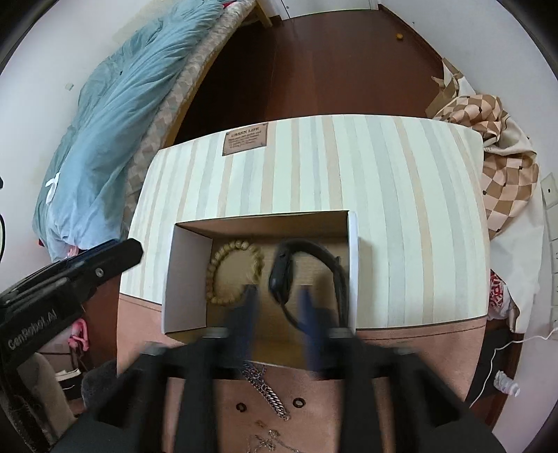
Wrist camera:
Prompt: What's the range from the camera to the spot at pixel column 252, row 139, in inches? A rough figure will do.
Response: 11

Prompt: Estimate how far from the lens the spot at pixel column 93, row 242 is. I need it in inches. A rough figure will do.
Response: 13

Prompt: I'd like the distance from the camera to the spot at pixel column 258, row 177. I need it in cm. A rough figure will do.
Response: 27

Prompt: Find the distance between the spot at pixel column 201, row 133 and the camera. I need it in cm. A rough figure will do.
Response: 104

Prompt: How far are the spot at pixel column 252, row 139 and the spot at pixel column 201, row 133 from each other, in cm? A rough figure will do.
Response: 94

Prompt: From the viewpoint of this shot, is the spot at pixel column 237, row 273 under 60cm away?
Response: Yes.

